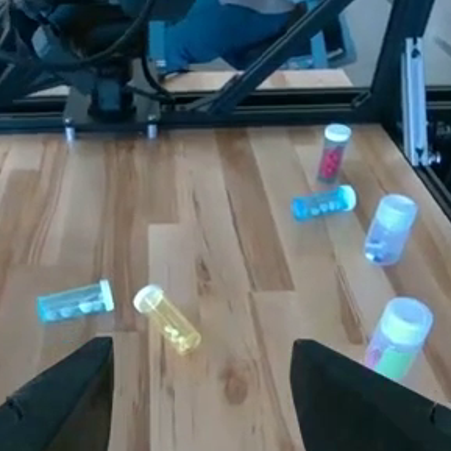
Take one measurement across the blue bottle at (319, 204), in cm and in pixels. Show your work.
Actual span ≈ 6.6 cm
Edge pixels: (294, 211), (354, 195)
Span in pixels = √((354 − 294)² + (211 − 195)²) = 62 px
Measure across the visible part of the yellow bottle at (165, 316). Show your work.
Actual span ≈ 6.6 cm
Edge pixels: (140, 289), (193, 347)
Span in pixels = √((193 − 140)² + (347 − 289)²) = 79 px
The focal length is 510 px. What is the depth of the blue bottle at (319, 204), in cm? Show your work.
Distance from the camera = focal length × actual span / span in pixels = 510 × 6.6 / 62 = 54.3 cm
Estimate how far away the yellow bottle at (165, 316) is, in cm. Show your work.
Distance from the camera = focal length × actual span / span in pixels = 510 × 6.6 / 79 = 42.6 cm
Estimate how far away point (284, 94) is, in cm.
70.4
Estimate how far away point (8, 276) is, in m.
0.476
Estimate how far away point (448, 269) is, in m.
0.473
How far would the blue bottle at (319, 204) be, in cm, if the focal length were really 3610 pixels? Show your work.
Distance from the camera = focal length × actual span / span in pixels = 3610 × 6.6 / 62 = 384.3 cm
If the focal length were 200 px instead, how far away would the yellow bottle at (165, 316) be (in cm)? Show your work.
Distance from the camera = focal length × actual span / span in pixels = 200 × 6.6 / 79 = 16.7 cm
